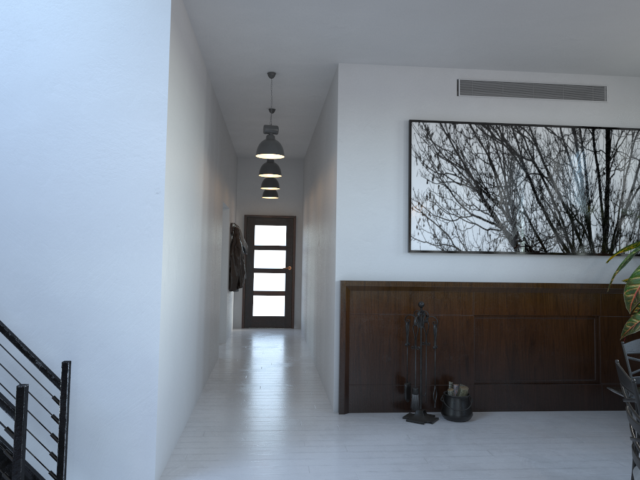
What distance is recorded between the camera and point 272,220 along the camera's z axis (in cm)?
1087

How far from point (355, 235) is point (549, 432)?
7.72 ft

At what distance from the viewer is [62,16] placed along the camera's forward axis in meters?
3.55

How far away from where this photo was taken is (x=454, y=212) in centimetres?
532

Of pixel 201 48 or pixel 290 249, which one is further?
pixel 290 249

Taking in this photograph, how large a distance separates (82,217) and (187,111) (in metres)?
1.34

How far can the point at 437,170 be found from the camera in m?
5.34

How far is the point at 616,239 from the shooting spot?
5.45m

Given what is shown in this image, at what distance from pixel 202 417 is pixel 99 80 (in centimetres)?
300

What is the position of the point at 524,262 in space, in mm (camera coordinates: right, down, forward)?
(1988, 439, 5395)

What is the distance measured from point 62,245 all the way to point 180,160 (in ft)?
3.47

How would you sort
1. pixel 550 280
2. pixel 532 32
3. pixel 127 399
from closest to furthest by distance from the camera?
pixel 127 399 → pixel 532 32 → pixel 550 280

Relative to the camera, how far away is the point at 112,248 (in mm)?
3491

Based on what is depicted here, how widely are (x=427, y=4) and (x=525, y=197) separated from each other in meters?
2.26

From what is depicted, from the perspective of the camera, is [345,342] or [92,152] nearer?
[92,152]

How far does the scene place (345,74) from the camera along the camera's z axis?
5350 millimetres

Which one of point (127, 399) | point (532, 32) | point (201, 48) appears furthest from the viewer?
point (201, 48)

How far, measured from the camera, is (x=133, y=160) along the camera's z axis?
3.54 metres

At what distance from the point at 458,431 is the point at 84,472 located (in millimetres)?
2896

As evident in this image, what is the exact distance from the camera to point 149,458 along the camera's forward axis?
135 inches

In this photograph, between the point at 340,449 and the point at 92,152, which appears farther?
the point at 340,449

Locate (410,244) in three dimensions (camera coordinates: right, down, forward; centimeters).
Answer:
(86, 26, 527)

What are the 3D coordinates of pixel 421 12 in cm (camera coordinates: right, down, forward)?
(77, -156, 420)
